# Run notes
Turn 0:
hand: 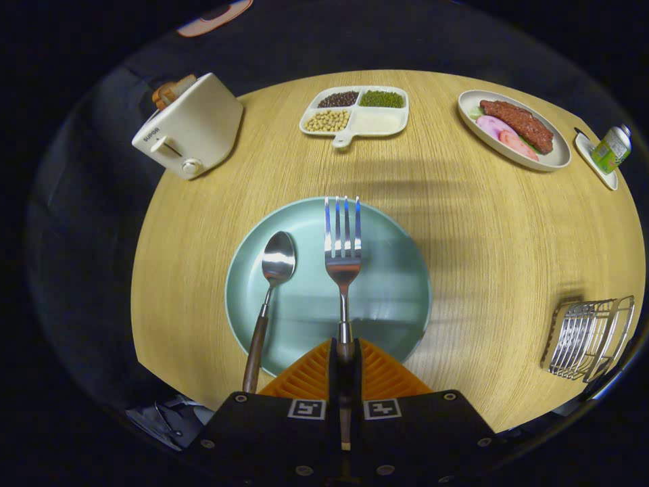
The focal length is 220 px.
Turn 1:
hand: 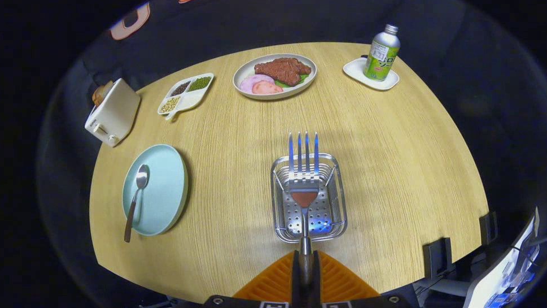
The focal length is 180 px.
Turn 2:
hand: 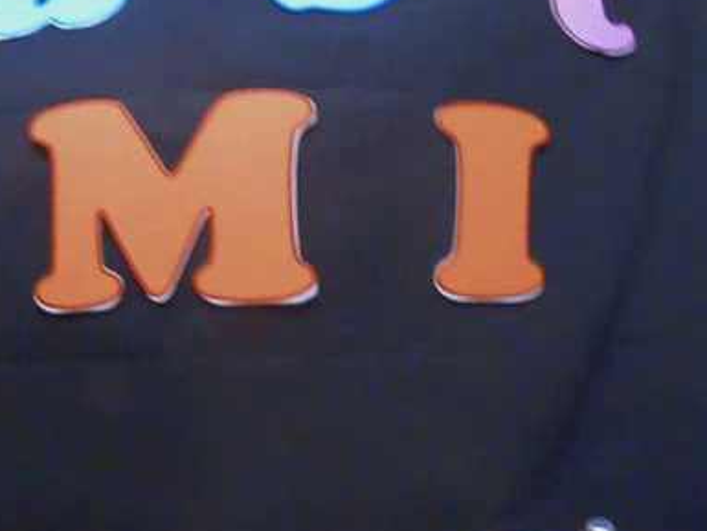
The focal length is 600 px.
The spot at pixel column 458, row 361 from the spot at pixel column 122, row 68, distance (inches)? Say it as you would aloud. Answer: twenty-five inches
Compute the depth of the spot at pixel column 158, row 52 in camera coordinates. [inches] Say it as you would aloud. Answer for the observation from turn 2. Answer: twenty-nine inches
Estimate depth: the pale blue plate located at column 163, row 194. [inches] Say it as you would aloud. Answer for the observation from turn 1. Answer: thirteen inches
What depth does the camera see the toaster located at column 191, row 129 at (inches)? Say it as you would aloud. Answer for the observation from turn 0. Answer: ten inches
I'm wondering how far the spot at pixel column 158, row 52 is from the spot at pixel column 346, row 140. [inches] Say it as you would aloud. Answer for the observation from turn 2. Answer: eleven inches
